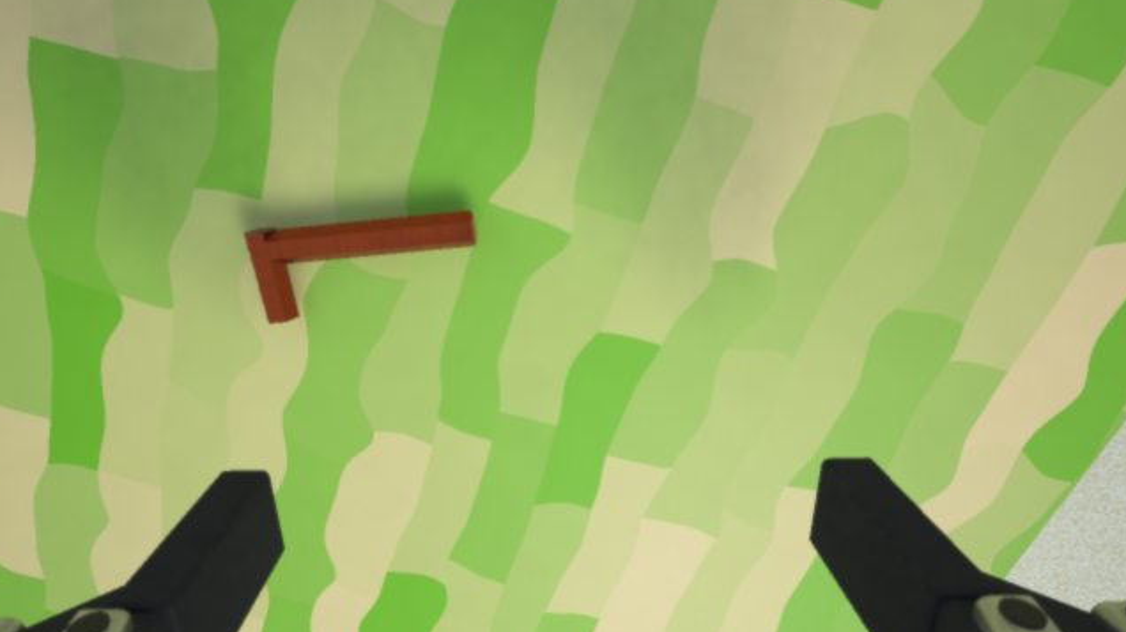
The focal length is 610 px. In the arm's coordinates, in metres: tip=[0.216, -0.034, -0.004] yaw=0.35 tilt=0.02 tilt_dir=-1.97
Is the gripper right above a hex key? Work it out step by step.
Hex key: at (346, 245)
Spot straight below the gripper: (543, 393)
Gap right in the image ≈ -0.042 m
Gap up in the image ≈ 0.040 m
Image right, in the arm's axes = (cos(yaw), sin(yaw)) = (cos(0.35), sin(0.35)) = (0.939, 0.343)
Image up, in the arm's axes = (-sin(yaw), cos(yaw)) = (-0.343, 0.939)
Move = gap right × image right + gap up × image up = -0.042 × (0.939, 0.343) + 0.040 × (-0.343, 0.939) = (-0.053, 0.023) m
Goal = tip + move = (0.216, -0.034) + (-0.053, 0.023) = (0.163, -0.011) m
Distance to move = √((-0.053)² + 0.023²) = 0.058 m
Lined up (within 0.02 m)? 0.058 ≥ 0.02, so no
